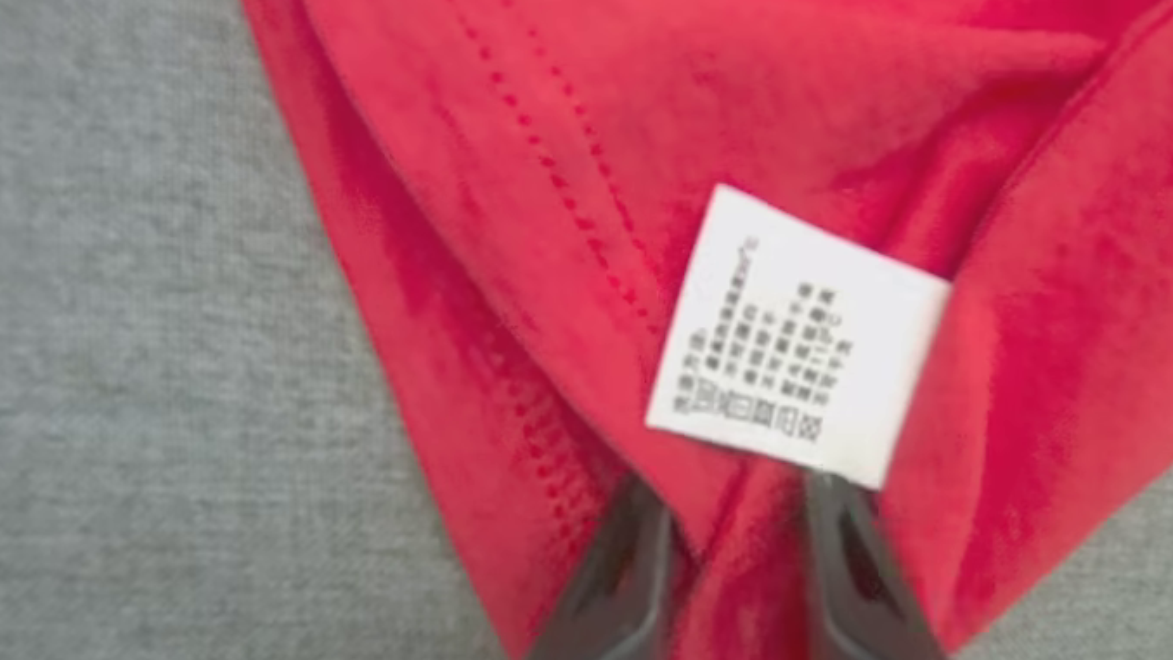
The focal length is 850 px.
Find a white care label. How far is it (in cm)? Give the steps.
Position in the image: (808, 317)
Edges: (680, 303), (916, 385)
Size in pixels = sqrt((916 - 680)**2 + (385 - 303)**2) = 250 px
Actual size ~ 3.0 cm
Depth = focal length * actual size / size in pixels = 850 * 3.0 / 250 = 10.2 cm
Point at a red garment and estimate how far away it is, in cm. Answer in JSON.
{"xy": [1094, 75], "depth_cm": 10.1}
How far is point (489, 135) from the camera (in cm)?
8.7
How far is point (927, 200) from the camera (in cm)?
10.2
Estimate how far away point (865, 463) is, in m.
0.10
